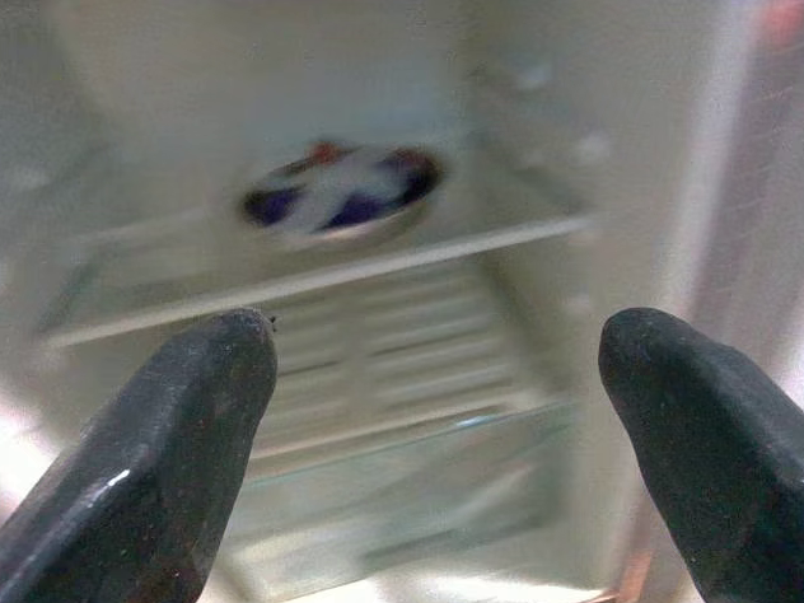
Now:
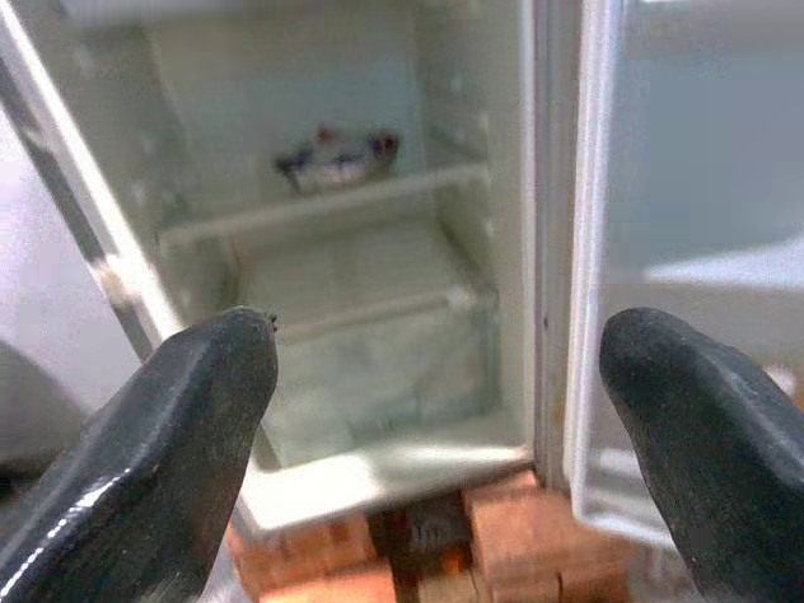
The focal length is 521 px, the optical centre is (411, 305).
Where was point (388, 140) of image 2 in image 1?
[429, 168]
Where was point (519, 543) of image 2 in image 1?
out of view
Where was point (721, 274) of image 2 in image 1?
out of view
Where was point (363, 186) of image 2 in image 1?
[384, 252]
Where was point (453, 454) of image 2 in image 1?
[495, 596]
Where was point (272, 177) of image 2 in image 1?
[238, 231]
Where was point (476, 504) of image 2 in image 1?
out of view
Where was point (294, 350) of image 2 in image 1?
[274, 479]
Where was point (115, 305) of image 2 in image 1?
out of view
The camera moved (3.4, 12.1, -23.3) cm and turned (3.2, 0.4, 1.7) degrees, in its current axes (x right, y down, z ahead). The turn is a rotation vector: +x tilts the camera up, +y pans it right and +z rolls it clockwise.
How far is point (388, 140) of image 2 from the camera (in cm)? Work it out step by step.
Same point in image 1: (429, 168)
Lens distortion: small
Corrected for the turn = (429, 168) rotated by (-3.2, -0.4, -1.7) degrees = (422, 198)
Shift in y = 198 − 140 = 58 px
Pixels from centre = 198 − 305 = -107 px
Depth = (focal length × move down − pixels from centre × move ahead) / shift = (521 × 12.1 − (-107) × (-23.3)) / 58 = (6304.1 − 2493.1) / 58 = 3811 / 58 = 65.7 cm
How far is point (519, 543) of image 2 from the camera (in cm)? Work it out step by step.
Same point in image 1: out of view, so can't triangulate
Estimated depth ≈ 71.0 cm
